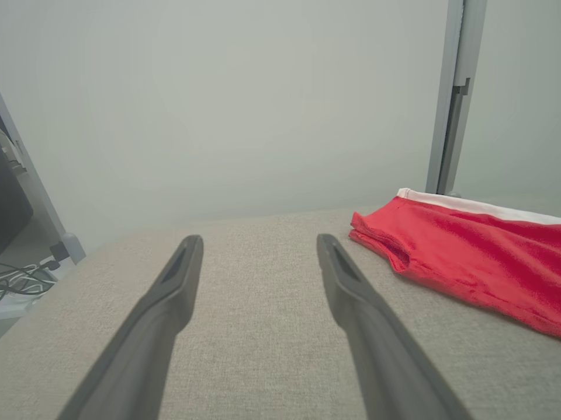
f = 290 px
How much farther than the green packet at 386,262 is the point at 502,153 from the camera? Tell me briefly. I can't answer that: there isn't a green packet in the photo.
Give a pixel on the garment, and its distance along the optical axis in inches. 504,256, 10.2 inches
